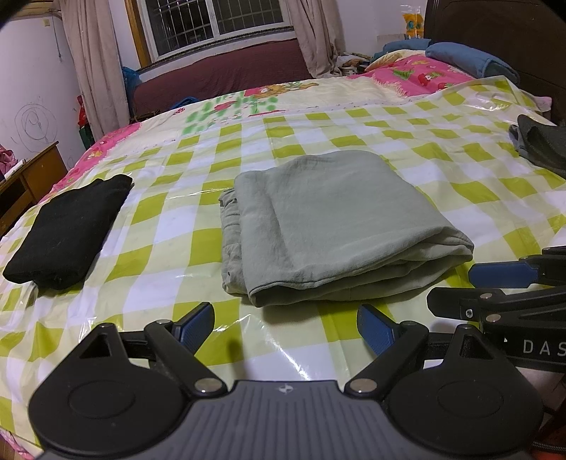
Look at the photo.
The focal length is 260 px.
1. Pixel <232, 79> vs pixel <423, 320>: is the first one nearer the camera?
No.
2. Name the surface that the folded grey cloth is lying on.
A bed with a sheet on it
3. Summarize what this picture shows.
A folded grey cloth lies on a bed with a checked sheet, with dark cloth items nearby and black gripper parts in the foreground.
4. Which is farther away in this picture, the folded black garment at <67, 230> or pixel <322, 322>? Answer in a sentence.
The folded black garment at <67, 230> is the more distant one.
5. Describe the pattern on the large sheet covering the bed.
It has a yellow-green and white checked pattern.
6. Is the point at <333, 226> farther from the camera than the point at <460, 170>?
No.
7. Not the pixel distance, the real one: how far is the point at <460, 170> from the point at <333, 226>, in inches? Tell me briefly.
Close to 9.8 inches.
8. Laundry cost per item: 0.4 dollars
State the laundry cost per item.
0.4 dollars
